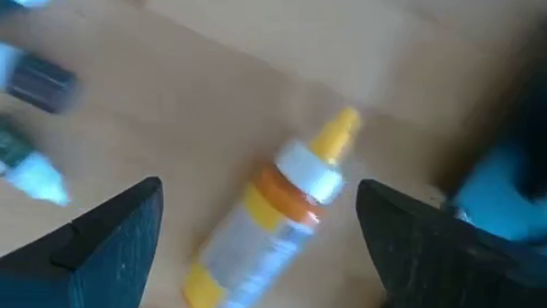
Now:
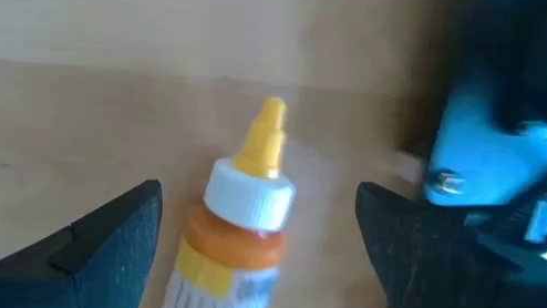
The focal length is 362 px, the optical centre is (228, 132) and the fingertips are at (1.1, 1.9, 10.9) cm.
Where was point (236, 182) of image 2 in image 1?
[304, 157]
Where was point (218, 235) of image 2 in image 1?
[281, 189]
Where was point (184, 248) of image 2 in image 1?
[252, 191]
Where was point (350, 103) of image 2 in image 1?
[406, 134]
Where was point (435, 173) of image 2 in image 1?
[454, 207]
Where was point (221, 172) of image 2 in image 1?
[295, 146]
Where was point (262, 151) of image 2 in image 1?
[330, 144]
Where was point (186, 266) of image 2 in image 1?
[250, 203]
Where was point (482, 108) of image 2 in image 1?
[510, 170]
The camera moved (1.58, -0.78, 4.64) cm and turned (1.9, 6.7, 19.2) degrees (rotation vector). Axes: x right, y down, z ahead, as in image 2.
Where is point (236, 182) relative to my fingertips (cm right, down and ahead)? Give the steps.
In image 1: (304, 157)
Lens distortion: small
Corrected for the turn = (304, 157) rotated by (-1.9, -6.7, -19.2) degrees = (267, 149)
Parallax in y = 149 - 182 = -33 px
Pixels from centre = 149 - 132 = 17 px
Depth = (focal length * move down - pixels from centre * move ahead) / parallax = (362 * (-0.78) - 17 * 4.64) / (-33) = (-282.36 - 78.88) / (-33) = -361.24 / (-33) = 10.9 cm
Right of the camera = (x - centre x) * depth / focal length = (236 - 228) * 10.9 / 362 = 0.2 cm
Down from the camera = (y - centre y) * depth / focal length = (182 - 132) * 10.9 / 362 = 1.5 cm
Offset = (right, down, depth) - fingertips = (0.2, 1.5, 10.9) - (1.1, 1.9, 10.9) = (-0.9, -0.4, 0.0) cm
Would the fingertips close on that exact spot? yes
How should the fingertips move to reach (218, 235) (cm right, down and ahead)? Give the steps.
In image 1: (281, 189)
Lens distortion: small
Corrected for the turn = (281, 189) rotated by (-1.9, -6.7, -19.2) degrees = (257, 187)
Parallax in y = 187 - 235 = -48 px
Pixels from centre = 187 - 132 = 55 px
Depth = (focal length * move down - pixels from centre * move ahead) / parallax = (362 * (-0.78) - 55 * 4.64) / (-48) = (-282.36 - 255.2) / (-48) = -537.56 / (-48) = 11.2 cm
Right of the camera = (x - centre x) * depth / focal length = (218 - 228) * 11.2 / 362 = -0.3 cm
Down from the camera = (y - centre y) * depth / focal length = (235 - 132) * 11.2 / 362 = 3.2 cm
Offset = (right, down, depth) - fingertips = (-0.3, 3.2, 11.2) - (1.1, 1.9, 10.9) = (-1.4, 1.3, 0.3) cm
Would the fingertips close on that exact spot? maybe
